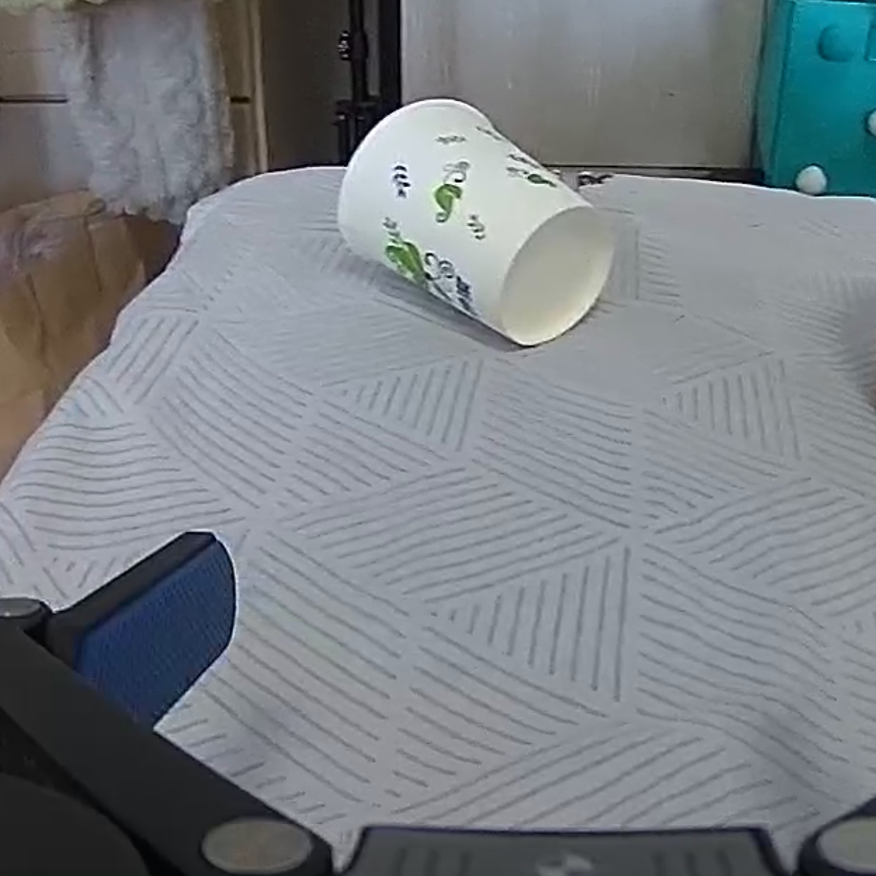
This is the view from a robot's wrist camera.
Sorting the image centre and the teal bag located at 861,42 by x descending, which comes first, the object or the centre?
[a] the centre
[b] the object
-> b
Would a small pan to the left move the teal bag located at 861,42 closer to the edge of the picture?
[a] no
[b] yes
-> b
